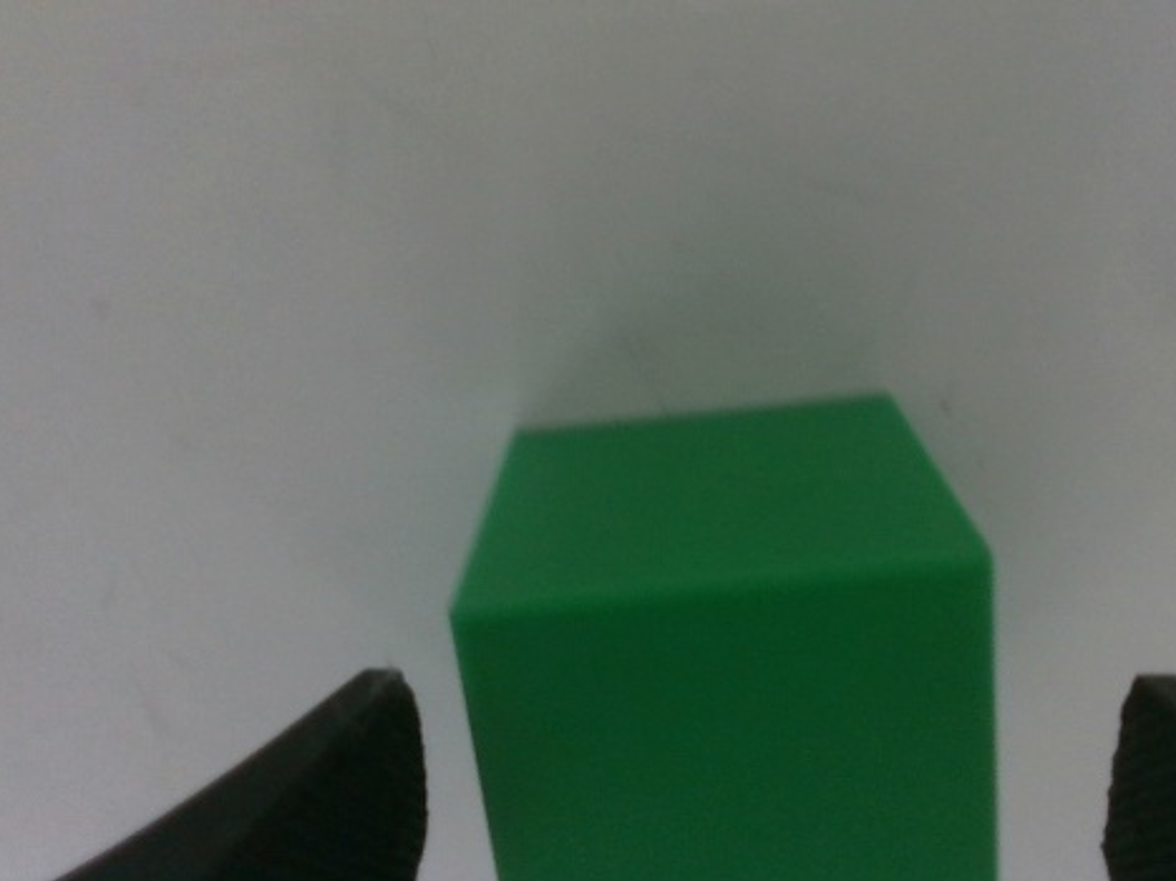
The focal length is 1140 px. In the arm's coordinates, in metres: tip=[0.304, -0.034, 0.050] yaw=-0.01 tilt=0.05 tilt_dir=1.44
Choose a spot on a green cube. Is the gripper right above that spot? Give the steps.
Green cube: at (723, 658)
Spot straight below the gripper: (772, 756)
Offset right in the picture: about -0.005 m
Offset up in the picture: about 0.017 m
Picture right, in the arm's axes = (cos(yaw), sin(yaw)) = (cos(-0.01), sin(-0.01)) = (1.000, -0.010)
Picture up, in the arm's axes = (-sin(yaw), cos(yaw)) = (0.010, 1.000)
Move = offset right * picture right + offset up * picture up = -0.005 * (1.000, -0.010) + 0.017 * (0.010, 1.000) = (-0.005, 0.017) m
New position = tip + move = (0.304, -0.034) + (-0.005, 0.017) = (0.299, -0.017) m
Distance to move = sqrt((-0.005)^2 + 0.017^2) = 0.018 m
Lined up (within 0.02 m)? 0.018 < 0.02, so yes
